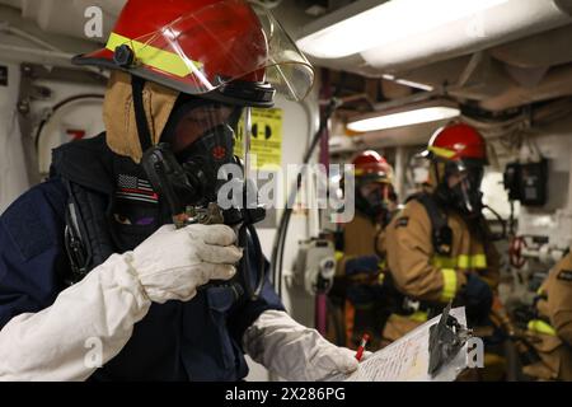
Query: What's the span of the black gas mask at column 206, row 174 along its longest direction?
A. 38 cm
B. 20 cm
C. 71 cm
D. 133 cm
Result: A
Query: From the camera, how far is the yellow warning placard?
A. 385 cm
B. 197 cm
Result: B
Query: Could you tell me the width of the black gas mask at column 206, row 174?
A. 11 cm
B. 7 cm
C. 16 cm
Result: C
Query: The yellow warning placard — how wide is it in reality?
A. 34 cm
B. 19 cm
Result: B
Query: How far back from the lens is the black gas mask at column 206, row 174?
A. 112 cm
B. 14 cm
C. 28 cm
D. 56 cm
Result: A
